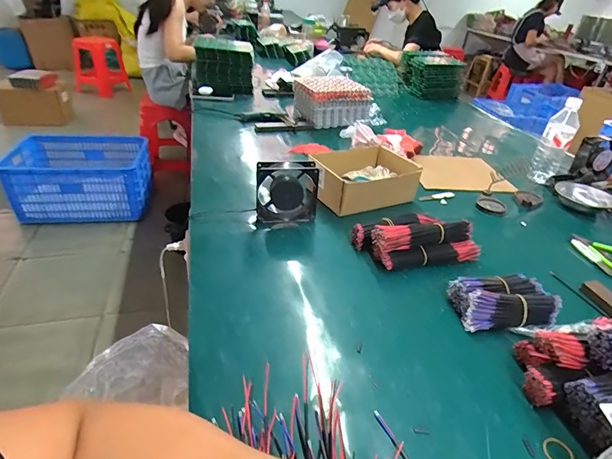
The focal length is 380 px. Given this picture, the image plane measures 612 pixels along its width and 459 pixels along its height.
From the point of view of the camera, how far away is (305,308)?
0.594m

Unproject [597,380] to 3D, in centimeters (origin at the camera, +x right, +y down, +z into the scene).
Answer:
(35.3, 18.4, 45.8)

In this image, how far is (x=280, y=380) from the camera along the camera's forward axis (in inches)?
18.36

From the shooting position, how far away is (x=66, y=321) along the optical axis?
1.423 meters

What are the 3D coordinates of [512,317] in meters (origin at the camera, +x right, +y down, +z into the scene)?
(0.316, 0.135, 0.578)

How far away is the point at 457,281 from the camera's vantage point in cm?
60.6

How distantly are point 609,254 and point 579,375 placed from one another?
18.05 inches

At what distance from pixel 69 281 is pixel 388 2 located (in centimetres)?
236.4

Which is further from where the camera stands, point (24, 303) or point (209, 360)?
point (24, 303)

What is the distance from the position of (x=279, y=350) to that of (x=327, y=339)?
72 mm

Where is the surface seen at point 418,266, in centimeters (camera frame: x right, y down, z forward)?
(20.5, 6.8, 69.0)

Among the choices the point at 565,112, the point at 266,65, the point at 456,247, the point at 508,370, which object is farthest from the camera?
the point at 266,65

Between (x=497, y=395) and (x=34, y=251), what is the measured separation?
77.02 inches

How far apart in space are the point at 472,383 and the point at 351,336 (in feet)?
0.564

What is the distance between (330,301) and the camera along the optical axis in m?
0.620

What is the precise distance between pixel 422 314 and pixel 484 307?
9.1 cm

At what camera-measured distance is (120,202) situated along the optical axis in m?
1.974

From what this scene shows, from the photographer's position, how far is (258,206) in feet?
2.592

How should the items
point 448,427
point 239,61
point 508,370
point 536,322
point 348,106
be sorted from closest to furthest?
point 448,427
point 508,370
point 536,322
point 348,106
point 239,61

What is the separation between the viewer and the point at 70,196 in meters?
1.854

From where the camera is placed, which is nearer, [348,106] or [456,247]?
[456,247]

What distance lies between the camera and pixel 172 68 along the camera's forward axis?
2.064 m

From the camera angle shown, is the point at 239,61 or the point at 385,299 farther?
the point at 239,61
